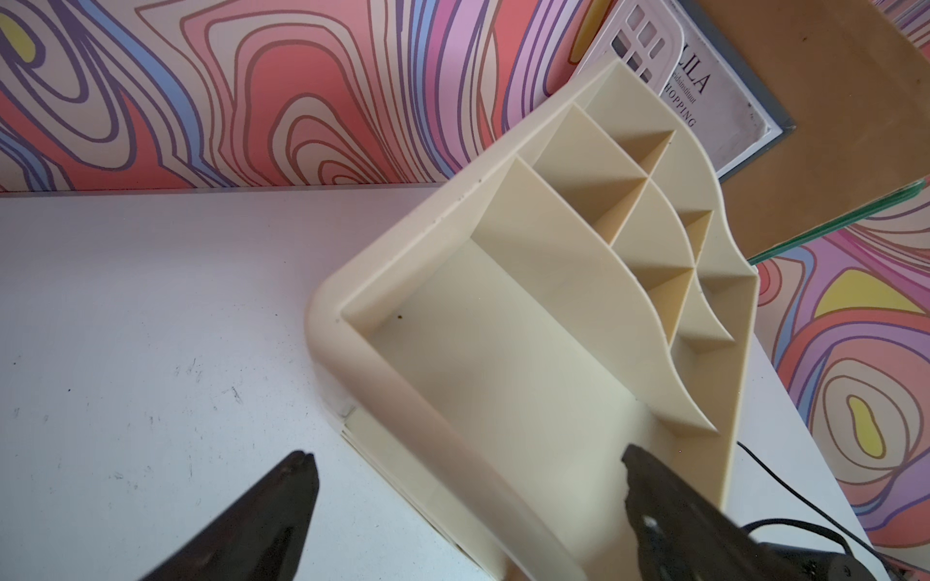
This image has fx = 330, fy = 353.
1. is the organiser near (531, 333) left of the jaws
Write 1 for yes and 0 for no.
0
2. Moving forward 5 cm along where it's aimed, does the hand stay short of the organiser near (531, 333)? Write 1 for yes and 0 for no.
1
